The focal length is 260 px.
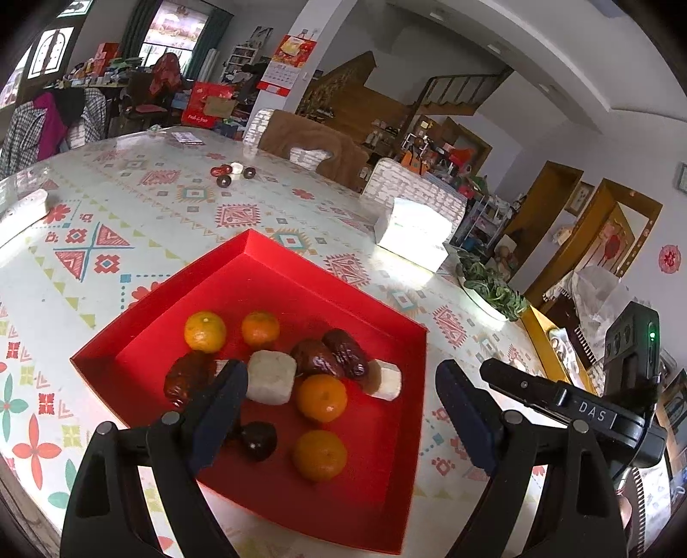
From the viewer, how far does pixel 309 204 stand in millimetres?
503

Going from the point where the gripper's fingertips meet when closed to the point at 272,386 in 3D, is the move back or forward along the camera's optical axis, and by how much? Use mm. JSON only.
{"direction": "forward", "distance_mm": 30}

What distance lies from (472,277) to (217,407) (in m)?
0.56

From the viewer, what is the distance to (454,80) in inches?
129.24

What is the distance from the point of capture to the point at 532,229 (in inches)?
111.98

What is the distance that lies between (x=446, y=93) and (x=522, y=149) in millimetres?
1720

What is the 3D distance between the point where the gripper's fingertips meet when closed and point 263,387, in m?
0.07

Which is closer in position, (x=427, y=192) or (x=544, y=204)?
(x=427, y=192)

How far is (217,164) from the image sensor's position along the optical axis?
483 mm

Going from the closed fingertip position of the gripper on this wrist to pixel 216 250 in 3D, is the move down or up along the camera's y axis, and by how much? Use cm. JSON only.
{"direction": "up", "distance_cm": 7.2}

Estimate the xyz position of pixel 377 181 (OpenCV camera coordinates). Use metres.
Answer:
(0.127, -0.396, 0.906)

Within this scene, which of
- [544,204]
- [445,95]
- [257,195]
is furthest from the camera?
[445,95]

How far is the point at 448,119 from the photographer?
140.68 inches

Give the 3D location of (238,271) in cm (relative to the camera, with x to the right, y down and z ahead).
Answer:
(-11.1, -1.9, 26.7)

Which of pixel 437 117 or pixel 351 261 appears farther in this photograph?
pixel 437 117

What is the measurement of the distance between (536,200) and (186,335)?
4.20 meters

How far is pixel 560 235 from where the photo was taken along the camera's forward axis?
212.0 centimetres

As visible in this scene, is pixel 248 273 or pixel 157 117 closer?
pixel 248 273

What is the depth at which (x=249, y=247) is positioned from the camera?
28.8cm

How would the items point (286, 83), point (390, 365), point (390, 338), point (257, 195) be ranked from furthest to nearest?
1. point (286, 83)
2. point (257, 195)
3. point (390, 338)
4. point (390, 365)

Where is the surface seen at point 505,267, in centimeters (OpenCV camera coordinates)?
(221.7, -30.0, 309.1)

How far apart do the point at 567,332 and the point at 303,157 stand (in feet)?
6.10

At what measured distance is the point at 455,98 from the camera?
3463 mm

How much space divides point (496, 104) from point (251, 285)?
194.43 inches

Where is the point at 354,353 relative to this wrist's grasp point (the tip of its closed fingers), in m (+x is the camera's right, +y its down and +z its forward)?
(0.010, 0.019, 0.088)

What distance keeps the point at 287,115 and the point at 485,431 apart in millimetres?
1039

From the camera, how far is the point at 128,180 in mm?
298
